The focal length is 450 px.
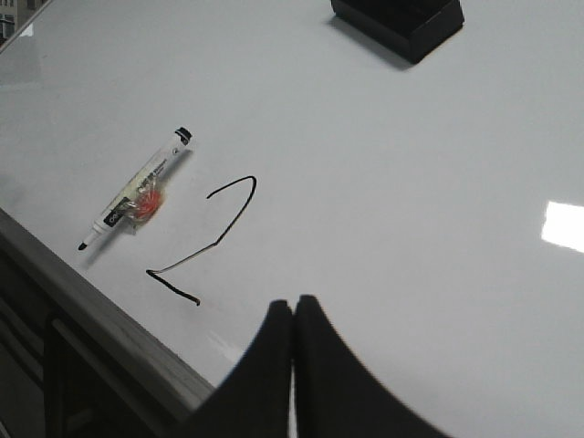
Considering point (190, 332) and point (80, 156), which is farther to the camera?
point (80, 156)

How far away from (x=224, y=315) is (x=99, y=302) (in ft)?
0.39

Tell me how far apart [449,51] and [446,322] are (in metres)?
0.22

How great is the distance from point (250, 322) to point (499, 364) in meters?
0.15

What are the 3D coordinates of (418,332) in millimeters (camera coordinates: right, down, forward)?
(70, 70, 255)

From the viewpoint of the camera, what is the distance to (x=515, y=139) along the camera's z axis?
0.29 meters

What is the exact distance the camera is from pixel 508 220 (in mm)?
267

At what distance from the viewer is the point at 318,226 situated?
0.32 m

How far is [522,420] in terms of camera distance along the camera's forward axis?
21.6cm

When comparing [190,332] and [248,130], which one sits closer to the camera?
[190,332]

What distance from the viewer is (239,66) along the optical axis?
46.1cm

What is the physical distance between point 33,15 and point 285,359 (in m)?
0.93

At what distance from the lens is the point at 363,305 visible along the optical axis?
27.6 cm

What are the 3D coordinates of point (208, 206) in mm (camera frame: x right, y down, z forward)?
(-73, -2, 374)

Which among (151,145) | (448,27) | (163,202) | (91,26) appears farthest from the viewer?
(91,26)

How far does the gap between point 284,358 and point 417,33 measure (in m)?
0.32

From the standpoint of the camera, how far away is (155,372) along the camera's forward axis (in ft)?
1.00

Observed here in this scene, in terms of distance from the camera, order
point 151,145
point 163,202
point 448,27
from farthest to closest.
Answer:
point 151,145, point 163,202, point 448,27

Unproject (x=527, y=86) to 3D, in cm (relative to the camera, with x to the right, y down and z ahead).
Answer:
(16.0, -8.5, 31.0)

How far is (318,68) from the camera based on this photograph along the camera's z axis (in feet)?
1.34

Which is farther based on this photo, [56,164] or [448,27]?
[56,164]

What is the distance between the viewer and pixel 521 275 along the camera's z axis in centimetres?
24.9

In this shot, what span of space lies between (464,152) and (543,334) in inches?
4.96
